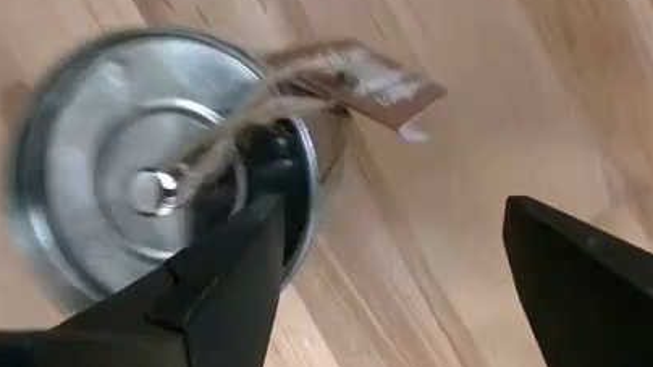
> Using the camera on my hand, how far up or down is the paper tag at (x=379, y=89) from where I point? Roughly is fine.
Up: 0.02 meters
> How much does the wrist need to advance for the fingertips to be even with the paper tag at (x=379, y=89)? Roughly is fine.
Approx. 0.03 meters
